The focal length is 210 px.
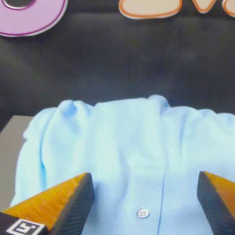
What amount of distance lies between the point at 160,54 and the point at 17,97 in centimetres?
37.2

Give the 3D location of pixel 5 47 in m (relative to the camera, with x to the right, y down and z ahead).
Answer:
(-0.267, -0.173, 0.419)

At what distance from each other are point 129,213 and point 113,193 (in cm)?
2.2

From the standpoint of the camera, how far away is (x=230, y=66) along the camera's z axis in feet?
1.27

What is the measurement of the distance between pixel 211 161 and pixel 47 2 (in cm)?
40.9

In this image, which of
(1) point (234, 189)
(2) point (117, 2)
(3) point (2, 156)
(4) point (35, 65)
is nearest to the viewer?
(1) point (234, 189)

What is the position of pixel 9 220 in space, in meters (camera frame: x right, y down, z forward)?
(-0.053, 0.057, 0.080)

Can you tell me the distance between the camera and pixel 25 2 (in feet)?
1.12

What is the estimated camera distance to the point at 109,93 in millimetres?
462

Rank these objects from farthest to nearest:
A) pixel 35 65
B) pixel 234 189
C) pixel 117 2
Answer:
pixel 35 65 > pixel 117 2 > pixel 234 189

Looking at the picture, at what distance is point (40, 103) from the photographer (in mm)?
505

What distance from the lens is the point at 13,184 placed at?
209mm

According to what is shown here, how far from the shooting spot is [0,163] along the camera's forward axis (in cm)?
23.6

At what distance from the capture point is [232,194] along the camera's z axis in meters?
0.11

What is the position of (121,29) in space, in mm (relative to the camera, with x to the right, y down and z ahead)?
(4, -188, 368)

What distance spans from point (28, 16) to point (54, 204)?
1.349 feet

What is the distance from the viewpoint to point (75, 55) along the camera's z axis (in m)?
0.41

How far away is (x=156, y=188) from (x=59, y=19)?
0.38 m

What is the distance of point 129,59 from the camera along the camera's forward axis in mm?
406

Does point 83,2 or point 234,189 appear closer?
point 234,189

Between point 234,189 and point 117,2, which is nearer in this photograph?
point 234,189

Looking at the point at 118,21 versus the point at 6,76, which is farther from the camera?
the point at 6,76

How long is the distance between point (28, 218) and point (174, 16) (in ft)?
1.29
